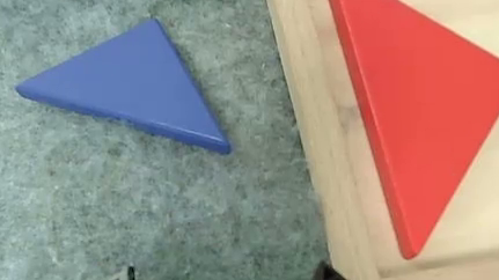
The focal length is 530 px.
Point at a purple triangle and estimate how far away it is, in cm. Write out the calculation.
Pixel: (131, 86)
Edge pixels: (122, 121), (151, 18)
Span in pixels = √((151 - 122)² + (121 - 18)²) = 107 px
Real span ≈ 2.8 cm
Distance = focal length · real span / span in pixels = 530 · 2.8 / 107 = 13.9 cm
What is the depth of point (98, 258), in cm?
12.1
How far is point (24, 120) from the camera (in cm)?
13.0
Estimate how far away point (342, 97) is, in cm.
13.2
